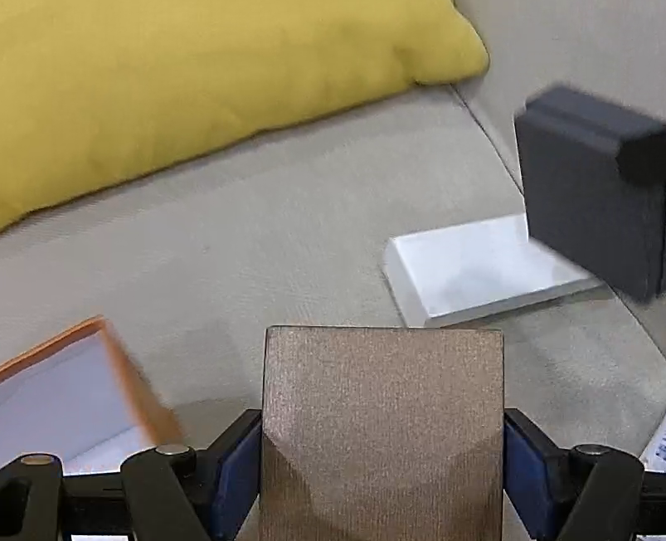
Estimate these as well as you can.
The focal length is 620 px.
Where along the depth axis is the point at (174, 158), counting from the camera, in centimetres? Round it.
It's roughly 41 centimetres from the lens.
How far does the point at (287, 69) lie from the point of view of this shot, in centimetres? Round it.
It's 40 centimetres away.
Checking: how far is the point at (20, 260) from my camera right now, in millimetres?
391 millimetres.
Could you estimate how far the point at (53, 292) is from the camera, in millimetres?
It's roughly 375 millimetres from the lens.
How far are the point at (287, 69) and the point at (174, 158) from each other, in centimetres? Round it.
Estimated: 10 centimetres.
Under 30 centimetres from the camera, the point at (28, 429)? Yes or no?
Yes.
